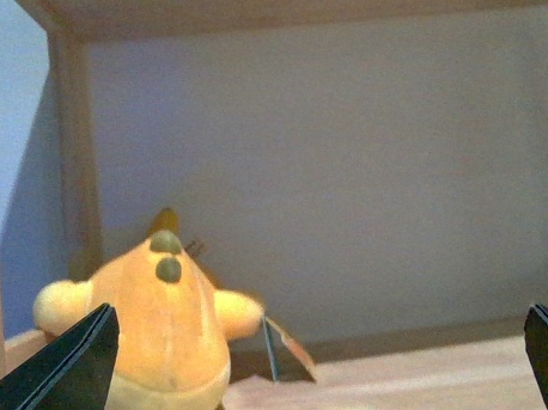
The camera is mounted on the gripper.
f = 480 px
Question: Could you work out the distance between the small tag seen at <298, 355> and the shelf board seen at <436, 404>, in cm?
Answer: 11.9 centimetres

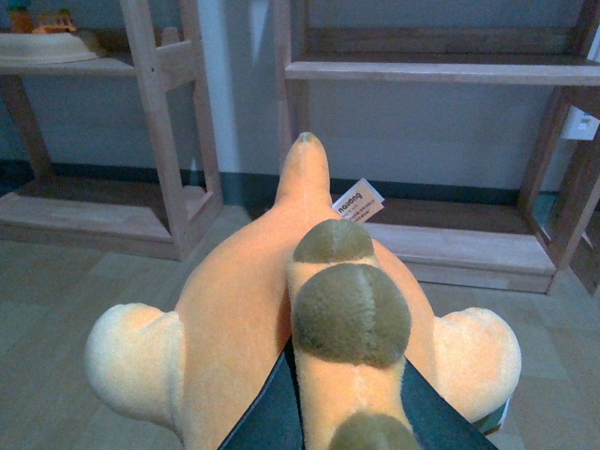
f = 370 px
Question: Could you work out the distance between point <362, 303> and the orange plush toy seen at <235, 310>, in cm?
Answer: 7.2 centimetres

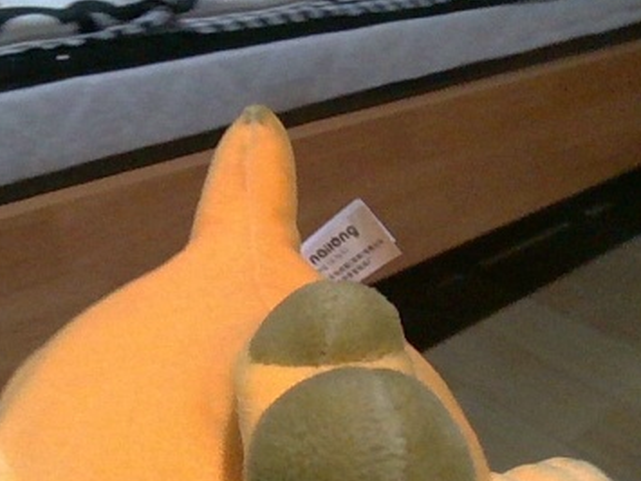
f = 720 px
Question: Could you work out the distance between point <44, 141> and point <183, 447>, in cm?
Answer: 39.1 centimetres

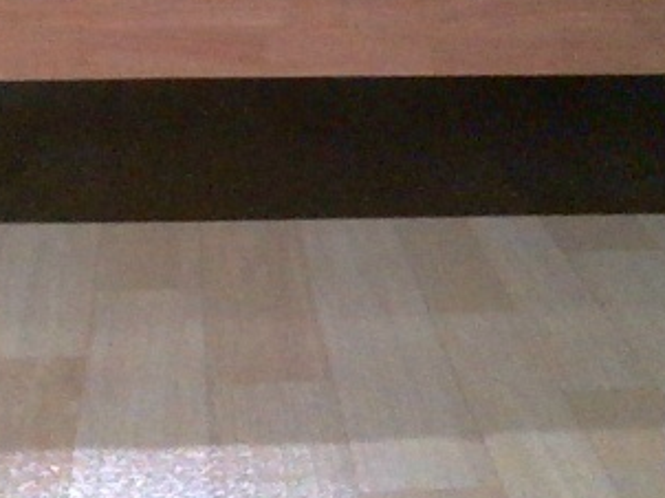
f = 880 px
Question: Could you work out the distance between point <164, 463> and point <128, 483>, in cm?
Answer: 4.0 centimetres

